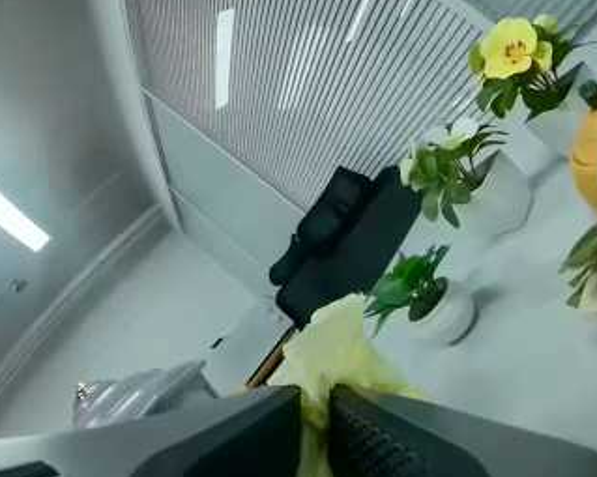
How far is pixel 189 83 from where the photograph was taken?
4.309ft

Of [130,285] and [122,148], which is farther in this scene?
[130,285]

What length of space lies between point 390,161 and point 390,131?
0.372 feet

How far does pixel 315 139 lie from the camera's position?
1070 millimetres

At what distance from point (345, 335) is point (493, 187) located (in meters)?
0.238

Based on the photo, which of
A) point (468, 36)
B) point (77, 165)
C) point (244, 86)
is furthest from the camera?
point (77, 165)

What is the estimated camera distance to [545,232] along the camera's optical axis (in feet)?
0.680

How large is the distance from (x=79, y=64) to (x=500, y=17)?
8.604 feet

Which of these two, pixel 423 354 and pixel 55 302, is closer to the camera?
pixel 423 354

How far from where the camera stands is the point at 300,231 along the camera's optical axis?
1.093 metres

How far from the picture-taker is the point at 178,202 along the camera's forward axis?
2904mm

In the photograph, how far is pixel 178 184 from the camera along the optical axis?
2.503 metres

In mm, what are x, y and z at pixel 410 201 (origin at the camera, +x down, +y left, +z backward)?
(-113, -335, -802)

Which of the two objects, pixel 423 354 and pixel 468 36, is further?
pixel 468 36

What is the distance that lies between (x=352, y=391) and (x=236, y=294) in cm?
359.6

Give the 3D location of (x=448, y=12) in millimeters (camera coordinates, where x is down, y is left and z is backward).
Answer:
(-527, -338, -501)

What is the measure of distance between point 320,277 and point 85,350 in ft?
11.509

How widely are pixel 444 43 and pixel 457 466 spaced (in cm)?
80.2

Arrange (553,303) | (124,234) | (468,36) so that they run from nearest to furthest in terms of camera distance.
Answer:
(553,303) → (468,36) → (124,234)

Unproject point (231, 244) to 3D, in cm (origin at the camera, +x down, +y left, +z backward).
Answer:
(5.3, 65.0, -268.8)

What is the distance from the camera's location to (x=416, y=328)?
9.34 inches

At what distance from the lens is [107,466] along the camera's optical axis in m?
0.043

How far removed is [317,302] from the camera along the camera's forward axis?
1.393m
